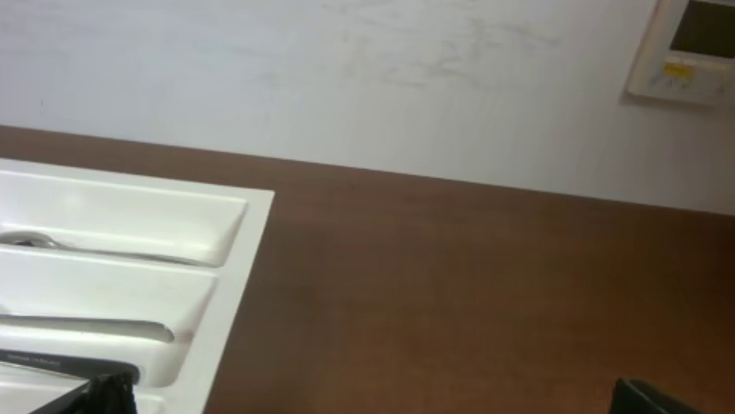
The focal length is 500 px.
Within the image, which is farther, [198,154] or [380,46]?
[198,154]

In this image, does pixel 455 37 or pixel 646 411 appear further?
pixel 455 37

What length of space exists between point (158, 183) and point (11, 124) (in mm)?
314

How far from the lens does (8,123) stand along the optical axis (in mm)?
599

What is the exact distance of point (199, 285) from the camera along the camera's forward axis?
1.097ft

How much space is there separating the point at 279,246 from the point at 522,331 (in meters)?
0.23

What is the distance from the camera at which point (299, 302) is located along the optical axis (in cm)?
40.4

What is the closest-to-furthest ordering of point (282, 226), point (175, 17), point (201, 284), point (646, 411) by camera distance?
point (646, 411)
point (201, 284)
point (282, 226)
point (175, 17)

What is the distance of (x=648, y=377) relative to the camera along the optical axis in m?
0.38

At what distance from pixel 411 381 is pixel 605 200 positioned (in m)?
0.46

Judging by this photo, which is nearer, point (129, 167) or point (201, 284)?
point (201, 284)

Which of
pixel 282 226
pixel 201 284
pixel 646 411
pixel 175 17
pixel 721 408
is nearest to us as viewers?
pixel 646 411

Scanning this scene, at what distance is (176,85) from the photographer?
1.921 feet

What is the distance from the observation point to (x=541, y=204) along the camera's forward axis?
0.63 m

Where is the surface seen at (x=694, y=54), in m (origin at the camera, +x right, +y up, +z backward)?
(0.383, 0.178, -0.582)

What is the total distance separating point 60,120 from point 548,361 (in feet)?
1.97

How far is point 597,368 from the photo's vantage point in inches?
15.04

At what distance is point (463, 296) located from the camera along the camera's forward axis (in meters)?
0.44

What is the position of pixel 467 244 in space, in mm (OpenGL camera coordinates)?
(105, -40, -523)

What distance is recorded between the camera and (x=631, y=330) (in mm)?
429

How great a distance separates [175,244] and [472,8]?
399 mm

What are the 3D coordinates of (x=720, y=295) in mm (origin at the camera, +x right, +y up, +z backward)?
(358, -89, -498)

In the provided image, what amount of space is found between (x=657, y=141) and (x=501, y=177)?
7.93 inches
